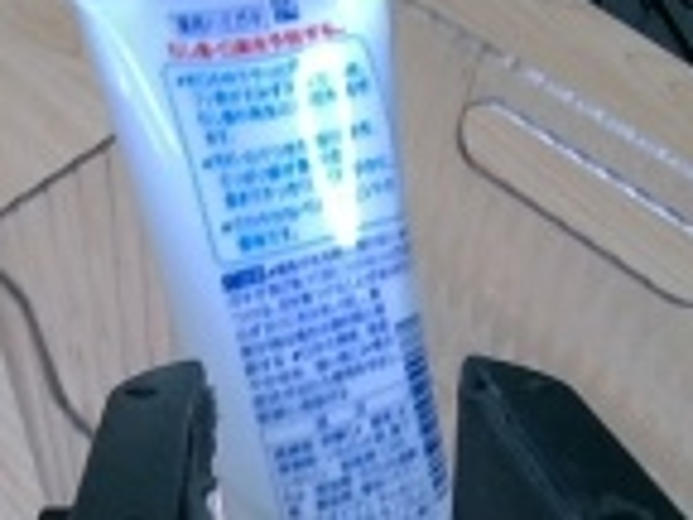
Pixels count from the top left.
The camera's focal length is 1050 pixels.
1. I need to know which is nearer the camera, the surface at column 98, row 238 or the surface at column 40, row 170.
the surface at column 98, row 238
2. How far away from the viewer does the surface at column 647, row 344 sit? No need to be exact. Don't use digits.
nineteen centimetres
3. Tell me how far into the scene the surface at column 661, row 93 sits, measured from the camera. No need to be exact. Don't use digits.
thirty-nine centimetres
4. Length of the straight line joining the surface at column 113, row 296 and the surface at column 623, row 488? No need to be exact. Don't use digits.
thirteen centimetres
